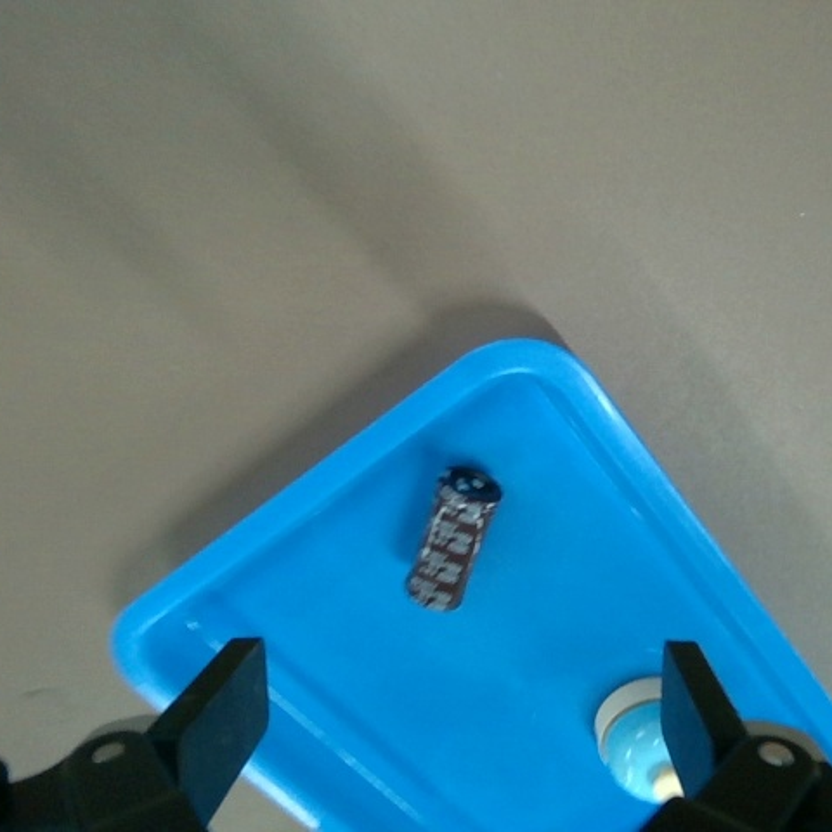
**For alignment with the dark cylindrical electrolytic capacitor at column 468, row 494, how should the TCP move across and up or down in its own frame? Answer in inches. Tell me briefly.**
Go 0.2 in to the left and 0.8 in up.

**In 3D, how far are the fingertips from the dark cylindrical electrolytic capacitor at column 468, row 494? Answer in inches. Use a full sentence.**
The gap between the jaw tips and the dark cylindrical electrolytic capacitor at column 468, row 494 is about 5.0 in.

